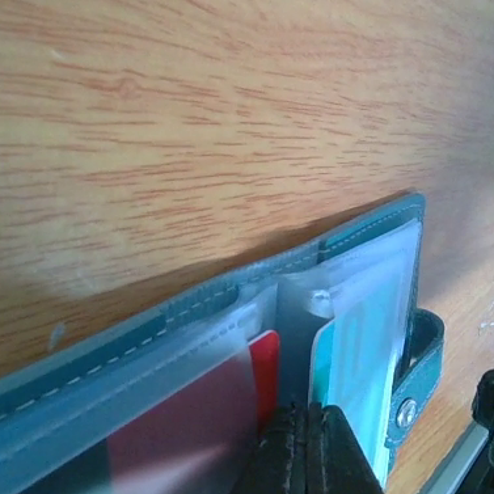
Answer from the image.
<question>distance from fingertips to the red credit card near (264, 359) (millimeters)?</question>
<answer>19 mm</answer>
